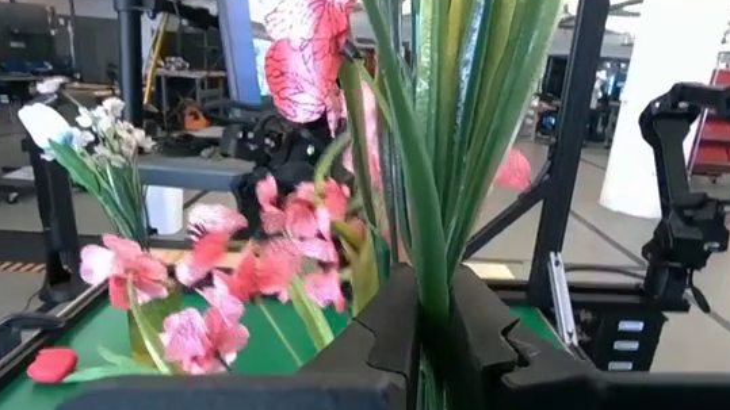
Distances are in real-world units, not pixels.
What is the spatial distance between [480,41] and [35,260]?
3228mm

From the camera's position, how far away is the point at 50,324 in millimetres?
600

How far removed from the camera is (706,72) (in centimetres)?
347.3

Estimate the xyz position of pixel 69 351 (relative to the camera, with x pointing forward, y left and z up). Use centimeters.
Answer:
(53.9, 35.6, -17.7)

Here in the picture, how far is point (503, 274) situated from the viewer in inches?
34.00

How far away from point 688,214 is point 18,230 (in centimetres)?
369.8

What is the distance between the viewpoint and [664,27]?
3.505 m

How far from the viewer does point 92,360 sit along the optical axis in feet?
1.863

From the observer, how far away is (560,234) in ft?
2.339

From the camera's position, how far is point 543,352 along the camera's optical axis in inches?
2.46

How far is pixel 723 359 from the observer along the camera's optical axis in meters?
2.013

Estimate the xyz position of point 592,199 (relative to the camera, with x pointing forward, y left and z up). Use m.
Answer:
(4.585, -2.441, 0.058)

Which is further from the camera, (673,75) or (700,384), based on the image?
(673,75)

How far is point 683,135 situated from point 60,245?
2622 mm

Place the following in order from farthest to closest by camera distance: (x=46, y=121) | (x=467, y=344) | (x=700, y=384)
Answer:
1. (x=46, y=121)
2. (x=467, y=344)
3. (x=700, y=384)

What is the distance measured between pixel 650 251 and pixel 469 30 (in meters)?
0.851

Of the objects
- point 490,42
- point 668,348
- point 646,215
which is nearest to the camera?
point 490,42

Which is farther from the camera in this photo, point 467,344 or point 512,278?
point 512,278

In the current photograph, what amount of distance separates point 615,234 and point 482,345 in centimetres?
423.4

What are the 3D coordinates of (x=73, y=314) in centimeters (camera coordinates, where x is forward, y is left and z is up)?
(63.9, 41.6, -15.7)

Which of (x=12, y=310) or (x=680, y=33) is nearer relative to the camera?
(x=12, y=310)

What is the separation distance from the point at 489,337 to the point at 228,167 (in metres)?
1.025

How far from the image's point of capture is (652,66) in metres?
3.611
